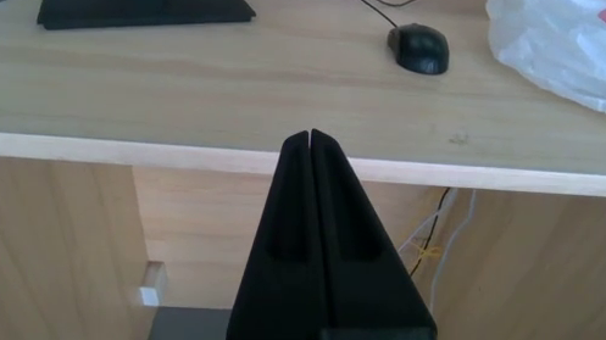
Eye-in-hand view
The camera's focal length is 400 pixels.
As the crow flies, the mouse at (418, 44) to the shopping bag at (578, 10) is 14.0 centimetres.
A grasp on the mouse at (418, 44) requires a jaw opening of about 5.4 centimetres.
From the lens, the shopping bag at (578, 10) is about 35.1 centimetres away.
